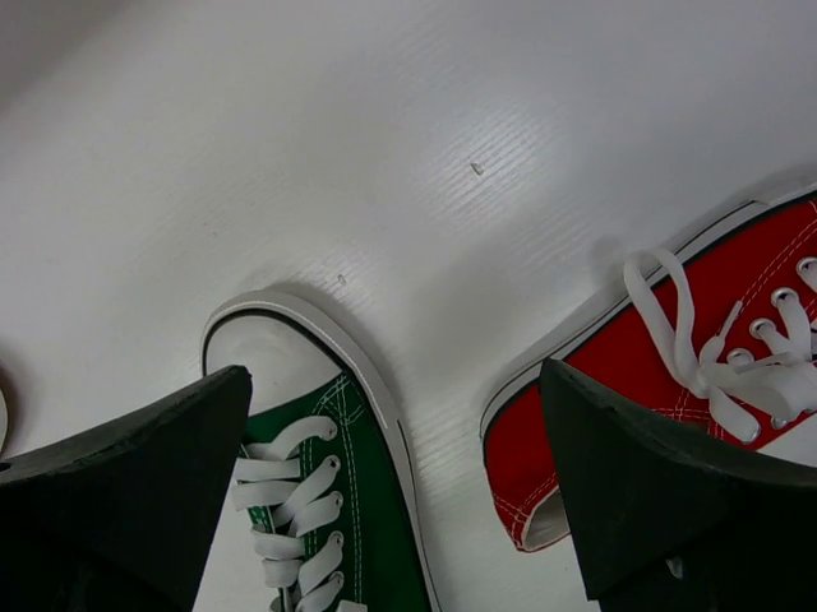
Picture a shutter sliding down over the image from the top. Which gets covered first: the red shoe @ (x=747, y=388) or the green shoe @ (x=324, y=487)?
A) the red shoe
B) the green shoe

A

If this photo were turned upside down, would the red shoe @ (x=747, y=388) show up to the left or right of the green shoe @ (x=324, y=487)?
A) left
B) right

A

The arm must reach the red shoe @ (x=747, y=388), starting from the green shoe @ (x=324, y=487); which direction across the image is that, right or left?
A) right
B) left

A

